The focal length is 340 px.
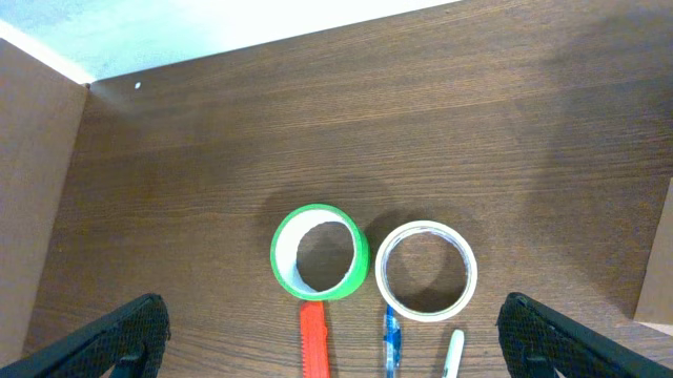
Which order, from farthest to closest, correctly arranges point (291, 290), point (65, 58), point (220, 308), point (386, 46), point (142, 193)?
point (65, 58) → point (142, 193) → point (386, 46) → point (220, 308) → point (291, 290)

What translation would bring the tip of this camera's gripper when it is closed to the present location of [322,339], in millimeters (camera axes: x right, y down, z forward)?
(-13, 115, 243)

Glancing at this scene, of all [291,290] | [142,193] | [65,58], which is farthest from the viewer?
[65,58]

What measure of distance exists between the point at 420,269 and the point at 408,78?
0.736 ft

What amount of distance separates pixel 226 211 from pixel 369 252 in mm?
187

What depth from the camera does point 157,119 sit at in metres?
0.507

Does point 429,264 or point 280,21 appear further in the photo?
point 280,21

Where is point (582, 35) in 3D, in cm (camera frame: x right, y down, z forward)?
(26.5, -16.8, 36.5)

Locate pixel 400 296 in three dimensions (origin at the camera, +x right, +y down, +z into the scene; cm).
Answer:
(6.3, 10.5, 33.6)

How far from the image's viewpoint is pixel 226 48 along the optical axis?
50.6cm

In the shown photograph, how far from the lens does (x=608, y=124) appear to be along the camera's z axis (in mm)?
331

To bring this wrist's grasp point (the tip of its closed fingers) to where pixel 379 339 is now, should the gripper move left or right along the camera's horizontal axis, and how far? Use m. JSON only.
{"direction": "right", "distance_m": 0.042}

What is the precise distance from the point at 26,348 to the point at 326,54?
0.555 meters

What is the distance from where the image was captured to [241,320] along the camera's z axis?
0.375 meters

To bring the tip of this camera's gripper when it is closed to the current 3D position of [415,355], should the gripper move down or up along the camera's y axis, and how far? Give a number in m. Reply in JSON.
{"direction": "down", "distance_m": 0.121}

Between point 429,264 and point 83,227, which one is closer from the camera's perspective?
point 429,264

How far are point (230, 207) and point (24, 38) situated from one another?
0.400 metres

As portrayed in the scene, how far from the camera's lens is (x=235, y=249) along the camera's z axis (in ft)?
1.326

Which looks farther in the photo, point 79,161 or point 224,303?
point 79,161

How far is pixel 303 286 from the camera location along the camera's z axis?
0.350 m

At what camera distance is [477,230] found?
0.335 metres

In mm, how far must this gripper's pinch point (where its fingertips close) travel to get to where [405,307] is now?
243

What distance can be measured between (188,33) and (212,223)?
10.75 inches

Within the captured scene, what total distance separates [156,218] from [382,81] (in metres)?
0.343

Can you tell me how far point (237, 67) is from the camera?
0.493 meters

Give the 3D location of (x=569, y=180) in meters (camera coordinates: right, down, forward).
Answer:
(0.224, -0.010, 0.326)

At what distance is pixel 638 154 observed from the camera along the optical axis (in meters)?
0.316
